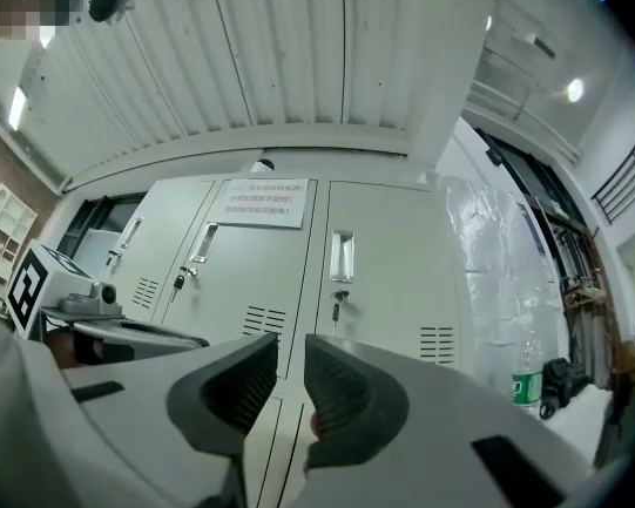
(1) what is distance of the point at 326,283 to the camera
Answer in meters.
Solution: That's 0.31m.
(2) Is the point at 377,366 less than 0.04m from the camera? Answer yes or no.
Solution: No.
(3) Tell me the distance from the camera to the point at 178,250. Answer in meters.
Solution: Roughly 0.33m from the viewpoint.
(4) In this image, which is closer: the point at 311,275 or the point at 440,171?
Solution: Going with the point at 311,275.
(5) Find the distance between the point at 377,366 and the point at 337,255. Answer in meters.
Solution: Just about 0.27m.
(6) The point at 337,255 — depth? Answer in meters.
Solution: 0.33m or so.
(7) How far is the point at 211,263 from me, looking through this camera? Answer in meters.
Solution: Estimated at 0.32m.
